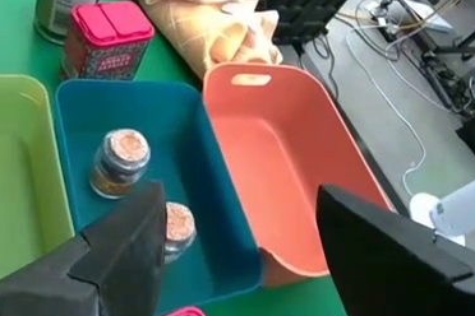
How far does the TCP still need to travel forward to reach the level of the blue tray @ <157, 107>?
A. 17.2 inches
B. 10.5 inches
B
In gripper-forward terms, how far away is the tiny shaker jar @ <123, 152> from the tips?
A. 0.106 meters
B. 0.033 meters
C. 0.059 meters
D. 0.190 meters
D
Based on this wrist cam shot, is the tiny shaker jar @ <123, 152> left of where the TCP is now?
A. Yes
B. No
A
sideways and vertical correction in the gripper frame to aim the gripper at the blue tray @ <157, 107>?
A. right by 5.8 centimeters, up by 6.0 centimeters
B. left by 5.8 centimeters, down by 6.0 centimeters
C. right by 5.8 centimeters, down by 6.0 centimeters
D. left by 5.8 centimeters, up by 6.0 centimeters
B
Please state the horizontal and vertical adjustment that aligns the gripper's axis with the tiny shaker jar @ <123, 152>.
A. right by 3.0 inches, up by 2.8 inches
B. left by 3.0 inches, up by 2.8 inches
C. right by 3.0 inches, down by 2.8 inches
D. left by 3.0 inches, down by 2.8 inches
D
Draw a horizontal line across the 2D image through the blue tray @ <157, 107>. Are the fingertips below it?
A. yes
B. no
A
